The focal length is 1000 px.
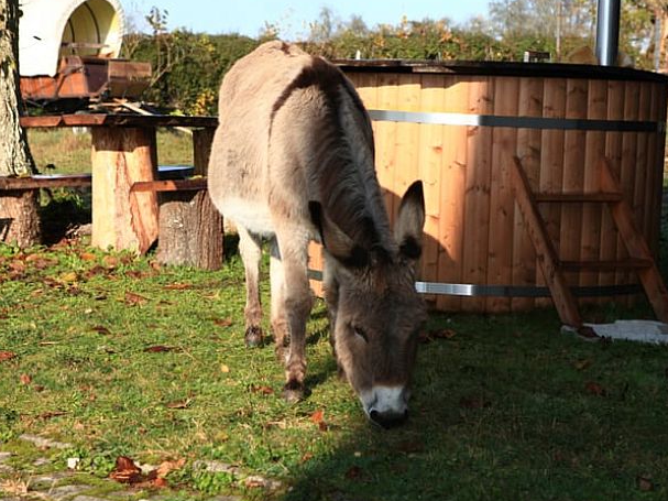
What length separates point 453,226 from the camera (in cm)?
758

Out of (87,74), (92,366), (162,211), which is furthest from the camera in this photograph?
(87,74)

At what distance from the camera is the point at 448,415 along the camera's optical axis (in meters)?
5.00

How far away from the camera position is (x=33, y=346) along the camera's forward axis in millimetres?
6394

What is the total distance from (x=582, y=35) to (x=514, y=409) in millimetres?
27031

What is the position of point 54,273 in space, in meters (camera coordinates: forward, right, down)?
(9.03, -2.54, 0.21)

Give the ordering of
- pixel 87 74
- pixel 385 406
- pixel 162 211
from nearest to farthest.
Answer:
pixel 385 406, pixel 162 211, pixel 87 74

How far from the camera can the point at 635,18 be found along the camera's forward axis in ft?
105

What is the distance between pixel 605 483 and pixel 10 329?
4.36 meters

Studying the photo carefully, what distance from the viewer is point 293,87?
18.5 ft

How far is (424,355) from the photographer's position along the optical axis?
628 centimetres

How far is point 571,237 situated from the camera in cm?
765

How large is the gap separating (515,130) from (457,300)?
4.40 ft

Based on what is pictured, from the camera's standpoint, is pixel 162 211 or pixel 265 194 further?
pixel 162 211

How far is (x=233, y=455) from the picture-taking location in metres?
4.30

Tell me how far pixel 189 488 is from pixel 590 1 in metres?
30.2

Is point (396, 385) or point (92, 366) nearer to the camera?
point (396, 385)

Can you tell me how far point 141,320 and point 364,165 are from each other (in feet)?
9.24

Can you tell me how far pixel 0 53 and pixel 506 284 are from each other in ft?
20.3

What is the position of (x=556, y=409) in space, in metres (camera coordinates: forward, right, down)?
(5.14, 1.14, 0.81)

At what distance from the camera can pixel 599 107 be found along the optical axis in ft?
24.7

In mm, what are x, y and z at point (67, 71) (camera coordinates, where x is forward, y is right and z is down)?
(22420, -5995, -4039)

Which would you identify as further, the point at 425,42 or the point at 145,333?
the point at 425,42
